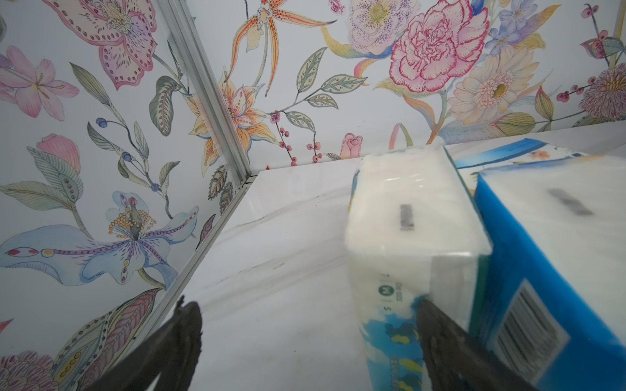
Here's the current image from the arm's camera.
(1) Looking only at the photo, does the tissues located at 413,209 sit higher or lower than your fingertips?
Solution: Higher.
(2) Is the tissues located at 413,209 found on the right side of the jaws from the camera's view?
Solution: Yes.
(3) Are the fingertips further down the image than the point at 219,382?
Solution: No.
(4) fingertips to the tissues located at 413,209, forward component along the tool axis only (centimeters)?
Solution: 1.6 cm.
